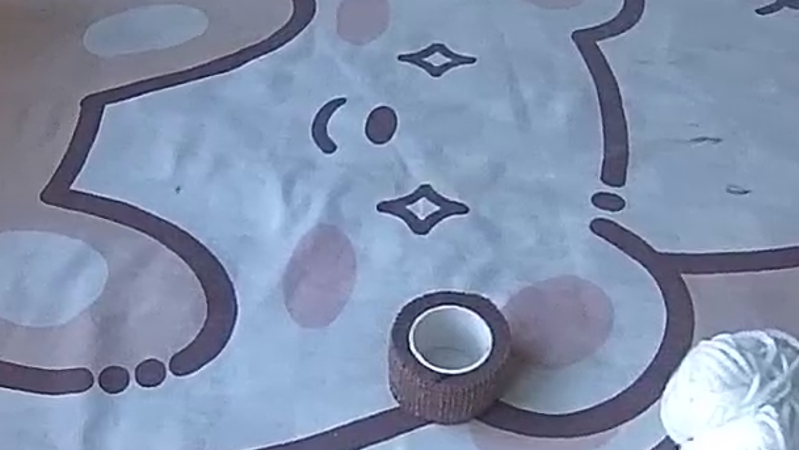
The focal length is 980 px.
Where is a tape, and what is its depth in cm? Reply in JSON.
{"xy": [450, 345], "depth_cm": 36.2}
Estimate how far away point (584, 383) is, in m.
0.365
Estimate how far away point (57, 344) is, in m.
0.380
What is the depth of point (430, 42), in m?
0.494
